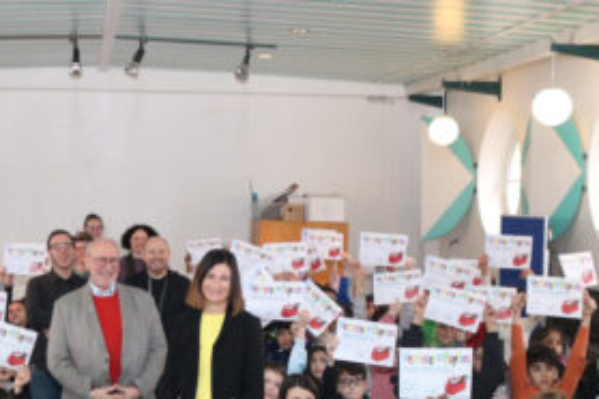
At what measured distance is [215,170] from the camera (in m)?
13.6

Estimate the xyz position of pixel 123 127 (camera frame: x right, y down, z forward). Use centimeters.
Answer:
(-197, -81, 1336)

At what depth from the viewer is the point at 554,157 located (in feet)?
35.2

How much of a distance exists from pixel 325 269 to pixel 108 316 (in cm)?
348

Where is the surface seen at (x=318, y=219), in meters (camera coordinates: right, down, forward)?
(0.19, 0.22, 12.61)

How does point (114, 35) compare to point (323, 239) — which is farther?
point (114, 35)

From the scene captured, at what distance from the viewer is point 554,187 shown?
35.3ft

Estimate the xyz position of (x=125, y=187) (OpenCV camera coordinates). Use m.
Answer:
(-1.95, -0.14, 13.37)

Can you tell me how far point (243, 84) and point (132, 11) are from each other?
4444mm

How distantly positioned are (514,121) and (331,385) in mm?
7051

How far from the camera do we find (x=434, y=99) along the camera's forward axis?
13930mm

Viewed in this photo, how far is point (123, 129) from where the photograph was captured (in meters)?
13.4

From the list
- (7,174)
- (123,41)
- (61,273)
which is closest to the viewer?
(61,273)

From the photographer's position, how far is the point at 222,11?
928cm

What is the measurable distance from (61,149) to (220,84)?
1920mm

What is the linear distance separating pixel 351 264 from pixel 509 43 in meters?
3.66

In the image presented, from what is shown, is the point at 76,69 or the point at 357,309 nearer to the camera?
the point at 357,309

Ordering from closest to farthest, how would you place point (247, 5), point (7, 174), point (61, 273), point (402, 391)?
point (402, 391)
point (61, 273)
point (247, 5)
point (7, 174)

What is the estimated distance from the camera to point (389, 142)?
14.0m

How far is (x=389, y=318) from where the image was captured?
21.1 ft

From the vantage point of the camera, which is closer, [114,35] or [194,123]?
[114,35]

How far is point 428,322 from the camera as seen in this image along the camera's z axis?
6.80 meters

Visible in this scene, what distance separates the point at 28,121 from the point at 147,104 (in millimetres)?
1332
